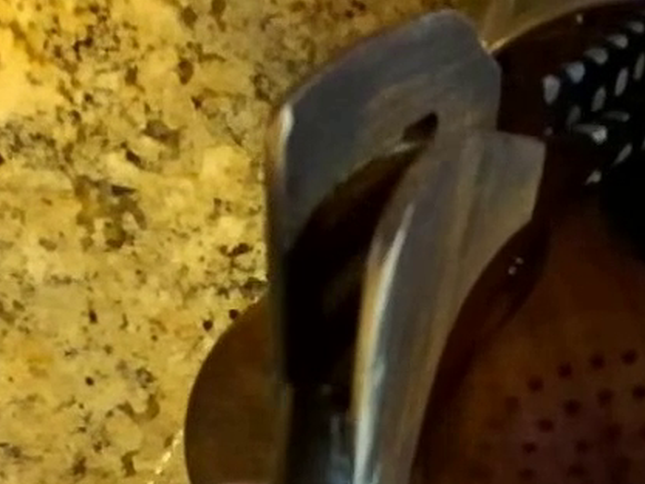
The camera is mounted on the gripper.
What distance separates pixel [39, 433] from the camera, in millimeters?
About 525 mm.
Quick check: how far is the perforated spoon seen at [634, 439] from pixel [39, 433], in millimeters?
About 360 mm.
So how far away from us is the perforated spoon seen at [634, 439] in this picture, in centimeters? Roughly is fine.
About 23 cm.
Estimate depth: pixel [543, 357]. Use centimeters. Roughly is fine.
About 25 cm.
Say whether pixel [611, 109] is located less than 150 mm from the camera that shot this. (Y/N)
N.
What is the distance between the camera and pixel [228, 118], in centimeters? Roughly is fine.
About 47 cm.
